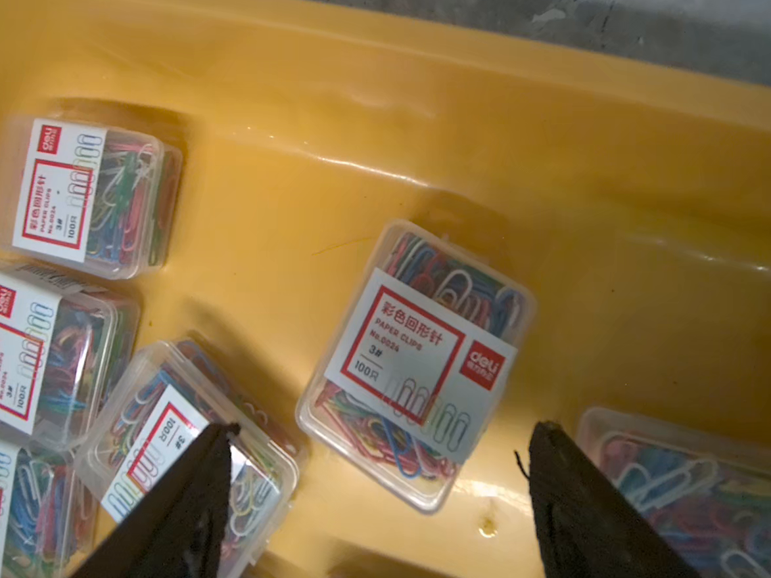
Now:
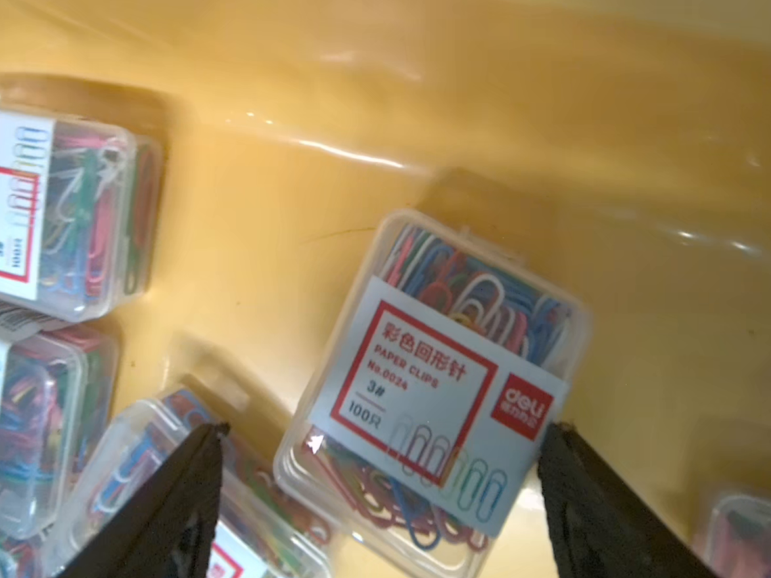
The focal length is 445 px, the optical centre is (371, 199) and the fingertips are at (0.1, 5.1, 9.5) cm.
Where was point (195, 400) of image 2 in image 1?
[197, 348]
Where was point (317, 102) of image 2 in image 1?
[299, 121]
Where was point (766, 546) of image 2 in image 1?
[612, 440]
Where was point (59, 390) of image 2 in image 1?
[94, 338]
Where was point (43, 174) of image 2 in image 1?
[96, 169]
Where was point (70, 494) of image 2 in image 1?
[97, 421]
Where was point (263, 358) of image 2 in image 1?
[252, 316]
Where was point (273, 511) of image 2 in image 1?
[254, 424]
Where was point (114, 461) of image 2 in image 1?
[135, 387]
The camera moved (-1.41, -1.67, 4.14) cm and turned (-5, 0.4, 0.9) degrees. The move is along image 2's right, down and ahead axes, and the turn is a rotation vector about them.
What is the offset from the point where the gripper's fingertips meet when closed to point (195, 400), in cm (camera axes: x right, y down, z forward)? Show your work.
In image 1: (197, 348)
Lens distortion: small
Corrected for the turn = (197, 348) rotated by (5, -0.4, -0.9) degrees = (200, 309)
Disparity in y = 309 - 400 = -91 px
Pixels from centre = 309 - 199 = 110 px
Depth = (focal length · move down - pixels from centre · move ahead) / disparity = (445 · (-1.67) - 110 · 4.14) / (-91) = (-743.15 - 455.4) / (-91) = -1198.55 / (-91) = 13.2 cm
Right of the camera ≈ -5.2 cm
Down from the camera ≈ 5.6 cm
Offset = (right, down, depth) - fingertips = (-5.2, 5.6, 13.2) - (0.1, 5.1, 9.5) = (-5.3, 0.5, 3.7) cm
Between the fingers? no
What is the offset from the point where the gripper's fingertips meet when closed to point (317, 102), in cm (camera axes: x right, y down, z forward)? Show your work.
In image 1: (299, 121)
Lens distortion: small
Corrected for the turn = (299, 121) rotated by (5, -0.4, -0.9) degrees = (293, 81)
Disparity in x = 293 - 317 = -24 px
Pixels from centre = 293 - 371 = -78 px
Depth = (focal length · move right - pixels from centre · move ahead) / disparity = (445 · (-1.41) - (-78) · 4.14) / (-24) = (-627.45 - (-322.92)) / (-24) = -304.53 / (-24) = 12.7 cm
Right of the camera ≈ -1.5 cm
Down from the camera ≈ -2.6 cm
Offset = (right, down, depth) - fingertips = (-1.5, -2.6, 12.7) - (0.1, 5.1, 9.5) = (-1.6, -7.7, 3.2) cm
Between the fingers? no
